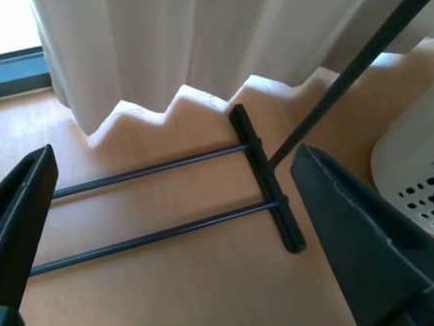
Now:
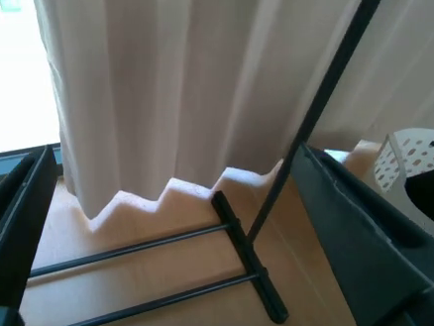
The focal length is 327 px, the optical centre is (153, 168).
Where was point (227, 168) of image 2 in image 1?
[251, 77]
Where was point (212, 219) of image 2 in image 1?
[229, 138]
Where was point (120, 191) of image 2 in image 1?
[121, 101]
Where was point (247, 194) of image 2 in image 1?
[271, 108]
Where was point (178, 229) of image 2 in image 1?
[190, 149]
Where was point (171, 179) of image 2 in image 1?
[182, 87]
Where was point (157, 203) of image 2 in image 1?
[164, 115]
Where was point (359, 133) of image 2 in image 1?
[424, 29]
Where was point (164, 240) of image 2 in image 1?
[174, 162]
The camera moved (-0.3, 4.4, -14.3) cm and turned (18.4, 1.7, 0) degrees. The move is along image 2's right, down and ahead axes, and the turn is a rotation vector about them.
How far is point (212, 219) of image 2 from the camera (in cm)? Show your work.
Match in image 1: (229, 138)
Lens distortion: small
Without the rotation = (229, 138) rotated by (-18.4, -1.7, 0) degrees = (220, 244)
Parallax in y = 244 - 219 = 25 px
Pixels from centre = 244 - 168 = 76 px
Depth = (focal length × move down - pixels from centre × move ahead) / parallax = (327 × 4.4 - 76 × (-14.3)) / 25 = (1438.8 - (-1086.8)) / 25 = 2525.6 / 25 = 101.0 cm
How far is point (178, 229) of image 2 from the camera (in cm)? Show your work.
Match in image 1: (190, 149)
Lens distortion: small
Without the rotation = (190, 149) rotated by (-18.4, -1.7, 0) degrees = (181, 256)
Parallax in y = 256 - 229 = 27 px
Pixels from centre = 256 - 168 = 88 px
Depth = (focal length × move down - pixels from centre × move ahead) / parallax = (327 × 4.4 - 88 × (-14.3)) / 27 = (1438.8 - (-1258.4)) / 27 = 2697.2 / 27 = 99.9 cm
